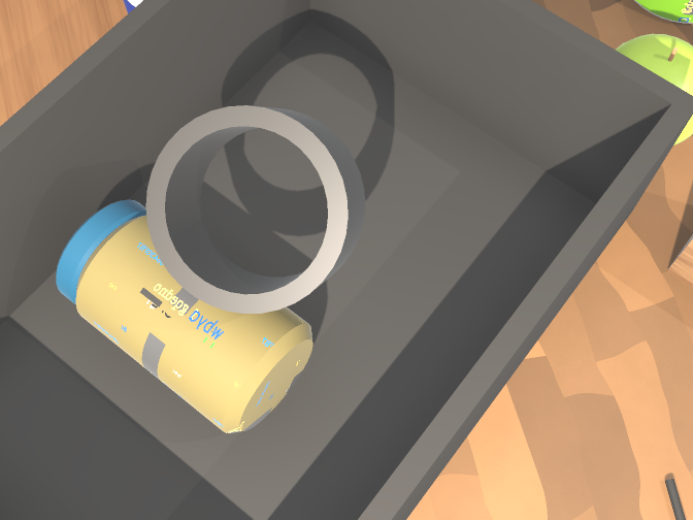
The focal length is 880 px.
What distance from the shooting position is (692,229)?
538 millimetres

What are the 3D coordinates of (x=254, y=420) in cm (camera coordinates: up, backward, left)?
(-8.4, -46.3, 4.8)

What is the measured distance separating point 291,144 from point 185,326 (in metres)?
0.17

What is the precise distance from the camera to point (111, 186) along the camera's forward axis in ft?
1.71

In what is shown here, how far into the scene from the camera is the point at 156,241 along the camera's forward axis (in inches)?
16.03

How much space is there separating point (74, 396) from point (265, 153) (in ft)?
0.61

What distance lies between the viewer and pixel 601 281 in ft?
1.72

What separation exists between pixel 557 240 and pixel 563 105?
3.38 inches

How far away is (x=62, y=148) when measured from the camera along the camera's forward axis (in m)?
0.46

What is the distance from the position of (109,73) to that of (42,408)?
0.19m

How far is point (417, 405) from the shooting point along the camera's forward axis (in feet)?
1.61

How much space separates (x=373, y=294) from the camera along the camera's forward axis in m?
0.52

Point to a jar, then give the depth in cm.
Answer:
[177, 325], 43.8 cm

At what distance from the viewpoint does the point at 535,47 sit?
470 millimetres

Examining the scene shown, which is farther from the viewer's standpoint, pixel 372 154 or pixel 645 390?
pixel 372 154

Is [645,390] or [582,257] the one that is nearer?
[582,257]

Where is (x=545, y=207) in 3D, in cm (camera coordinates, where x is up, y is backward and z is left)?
(3.2, -54.1, -12.3)
